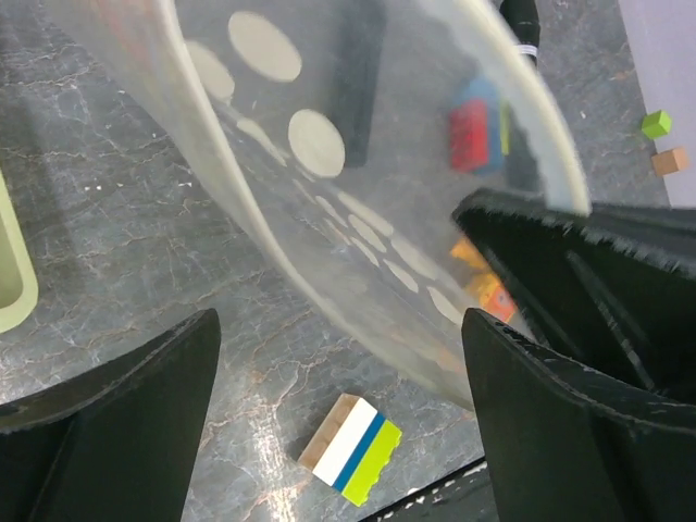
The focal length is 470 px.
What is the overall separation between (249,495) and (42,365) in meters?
0.165

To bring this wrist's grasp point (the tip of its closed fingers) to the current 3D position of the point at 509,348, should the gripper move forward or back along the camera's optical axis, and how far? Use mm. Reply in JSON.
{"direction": "back", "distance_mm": 41}

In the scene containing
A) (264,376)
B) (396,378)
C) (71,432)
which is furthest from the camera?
(396,378)

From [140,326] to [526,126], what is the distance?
0.926ft

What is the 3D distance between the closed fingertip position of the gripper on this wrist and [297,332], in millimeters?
228

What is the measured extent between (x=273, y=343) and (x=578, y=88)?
1.646 ft

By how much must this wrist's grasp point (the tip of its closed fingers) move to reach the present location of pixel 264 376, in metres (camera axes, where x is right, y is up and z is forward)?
(-0.061, -0.068, 0.205)

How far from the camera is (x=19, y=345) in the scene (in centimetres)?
28.6

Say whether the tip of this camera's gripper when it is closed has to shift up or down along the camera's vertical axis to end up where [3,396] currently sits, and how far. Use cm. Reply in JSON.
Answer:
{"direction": "down", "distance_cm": 6.2}

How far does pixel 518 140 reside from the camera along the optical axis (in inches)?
5.17

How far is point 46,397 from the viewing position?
0.270 ft

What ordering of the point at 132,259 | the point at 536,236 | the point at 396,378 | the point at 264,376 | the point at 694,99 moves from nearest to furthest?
1. the point at 536,236
2. the point at 132,259
3. the point at 264,376
4. the point at 396,378
5. the point at 694,99

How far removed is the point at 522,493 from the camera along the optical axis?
0.101 meters

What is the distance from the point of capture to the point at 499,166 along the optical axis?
143 mm

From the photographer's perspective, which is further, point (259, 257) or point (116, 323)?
point (259, 257)

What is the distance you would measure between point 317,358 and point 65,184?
21.8 cm

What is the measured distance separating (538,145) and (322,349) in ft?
0.918

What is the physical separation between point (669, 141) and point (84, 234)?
0.734m

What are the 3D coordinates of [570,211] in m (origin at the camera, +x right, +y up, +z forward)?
(0.067, 0.015, 0.142)

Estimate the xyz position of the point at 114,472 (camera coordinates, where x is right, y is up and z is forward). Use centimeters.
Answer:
(-4.1, -3.7, 8.1)

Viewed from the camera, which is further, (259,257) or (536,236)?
(259,257)

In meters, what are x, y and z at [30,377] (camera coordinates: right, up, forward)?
(-0.195, -0.072, 0.286)

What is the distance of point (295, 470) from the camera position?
1.165ft

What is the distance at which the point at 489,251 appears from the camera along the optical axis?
0.157m

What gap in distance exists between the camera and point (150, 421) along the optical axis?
9.6 cm

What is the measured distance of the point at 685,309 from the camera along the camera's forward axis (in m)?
0.130
